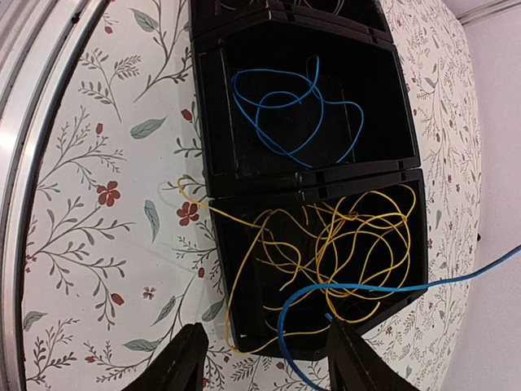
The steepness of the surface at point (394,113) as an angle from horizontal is 85°.
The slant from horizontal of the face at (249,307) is 44°.
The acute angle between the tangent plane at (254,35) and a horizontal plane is 88°.
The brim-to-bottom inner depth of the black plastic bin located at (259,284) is 7.6 centimetres.
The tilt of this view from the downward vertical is 26°.
